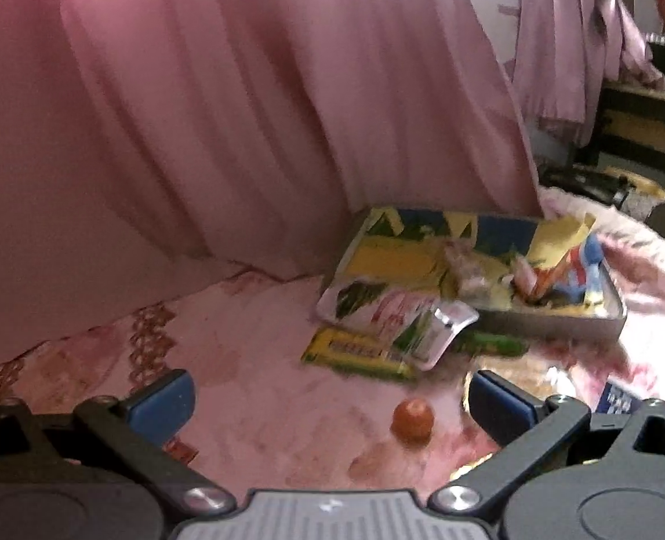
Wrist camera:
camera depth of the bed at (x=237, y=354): 411mm.
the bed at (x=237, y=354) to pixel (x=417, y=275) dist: 260mm.
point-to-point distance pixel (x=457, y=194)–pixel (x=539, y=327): 298mm.
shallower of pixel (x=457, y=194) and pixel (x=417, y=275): Pixel (x=417, y=275).
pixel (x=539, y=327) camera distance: 419mm.
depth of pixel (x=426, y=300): 428mm.
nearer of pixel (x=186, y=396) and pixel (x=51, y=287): Pixel (x=186, y=396).
